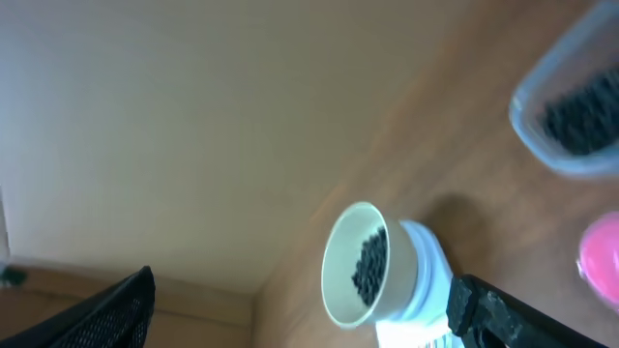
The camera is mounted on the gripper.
Operator: depth from camera for the bowl at (340, 266)
Robot: 0.505 m
Operator: depth from camera for point (539, 73)
Robot: 0.288 m
Operator: depth from camera for point (524, 263)
Robot: 0.322 m
Operator: depth from camera for point (58, 48)
Robot: 0.526 m
Operator: depth from camera for point (204, 198)
Robot: 0.798 m
Operator: depth from camera for point (325, 138)
Robot: 0.695 m
Operator: Based on this photo, what's the distance between the bowl at (340, 266) and point (539, 73)?
Robot: 0.362 m
